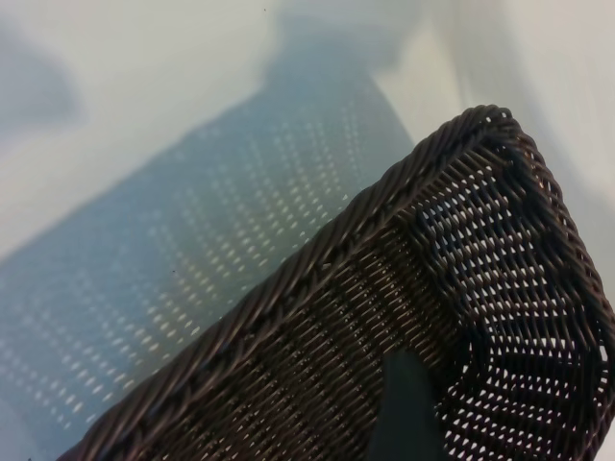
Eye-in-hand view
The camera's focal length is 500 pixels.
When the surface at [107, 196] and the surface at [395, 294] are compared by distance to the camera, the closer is the surface at [107, 196].
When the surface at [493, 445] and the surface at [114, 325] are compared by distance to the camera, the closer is the surface at [114, 325].
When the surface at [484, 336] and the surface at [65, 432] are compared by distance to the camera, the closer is the surface at [65, 432].
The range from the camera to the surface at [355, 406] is 25.9 cm.
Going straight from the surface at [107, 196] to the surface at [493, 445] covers 21.8 cm.
